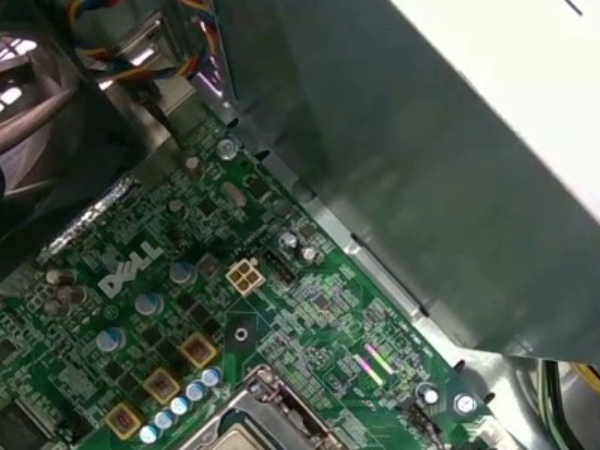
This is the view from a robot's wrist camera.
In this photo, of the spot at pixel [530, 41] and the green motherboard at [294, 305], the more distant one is the green motherboard at [294, 305].
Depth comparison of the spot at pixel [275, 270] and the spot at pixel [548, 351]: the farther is the spot at pixel [275, 270].
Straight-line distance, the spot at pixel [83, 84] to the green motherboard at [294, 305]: 113 millimetres.
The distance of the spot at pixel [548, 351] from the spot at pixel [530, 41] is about 86 millimetres.
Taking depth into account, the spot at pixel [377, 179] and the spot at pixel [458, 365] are 105 millimetres apart.
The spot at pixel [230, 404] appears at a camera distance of 210 millimetres.
